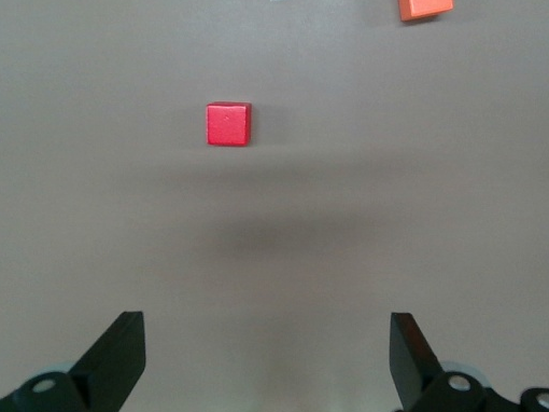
the red block near [228, 119] grip opening ... 5.2 cm
measured depth of the red block near [228, 119] ... 50.1 cm
